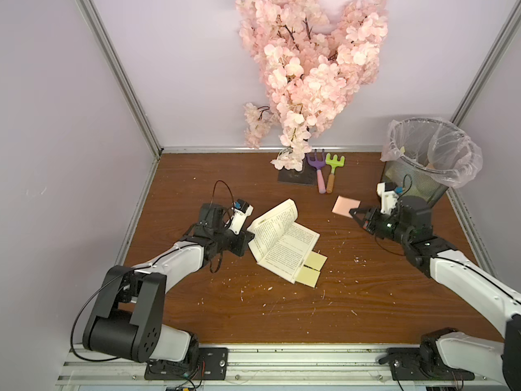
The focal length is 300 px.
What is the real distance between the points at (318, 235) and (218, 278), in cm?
34.3
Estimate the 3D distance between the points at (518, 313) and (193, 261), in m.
0.567
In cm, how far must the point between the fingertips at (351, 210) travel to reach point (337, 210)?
4.7
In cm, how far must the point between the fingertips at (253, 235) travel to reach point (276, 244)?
8.7
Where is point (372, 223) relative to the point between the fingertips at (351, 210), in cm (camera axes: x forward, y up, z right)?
-9.9, -1.9, 3.0
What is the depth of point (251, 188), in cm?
111.3
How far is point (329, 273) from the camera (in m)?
0.900
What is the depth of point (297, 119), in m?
0.721
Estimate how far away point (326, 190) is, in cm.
108.3
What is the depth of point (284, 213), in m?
0.935
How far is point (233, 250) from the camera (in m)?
0.832
